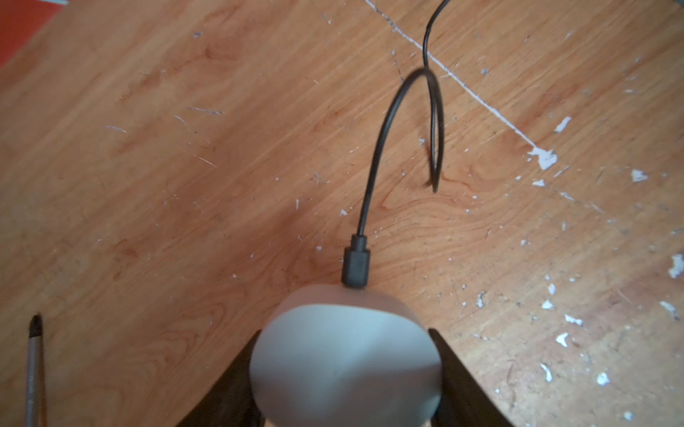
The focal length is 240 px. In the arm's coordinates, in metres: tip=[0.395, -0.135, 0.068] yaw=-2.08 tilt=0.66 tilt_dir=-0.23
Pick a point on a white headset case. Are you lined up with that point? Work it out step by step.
White headset case: pixel (344, 369)
Spot straight below the gripper: (346, 342)
Offset right in the image ≈ 0.005 m
Offset up in the image ≈ 0.003 m
Image right, in the arm's axes = (cos(yaw), sin(yaw)) = (cos(-2.08), sin(-2.08)) = (-0.487, -0.873)
Image up, in the arm's axes = (-sin(yaw), cos(yaw)) = (0.873, -0.487)
Move = offset right × image right + offset up × image up = 0.005 × (-0.487, -0.873) + 0.003 × (0.873, -0.487) = (0.000, -0.006) m
New position = tip + move = (0.395, -0.135) + (0.000, -0.006) = (0.395, -0.141) m
Length of the move = √(0.000² + (-0.006)²) = 0.006 m
Lined up (within 0.02 m)? 0.006 < 0.02, so yes
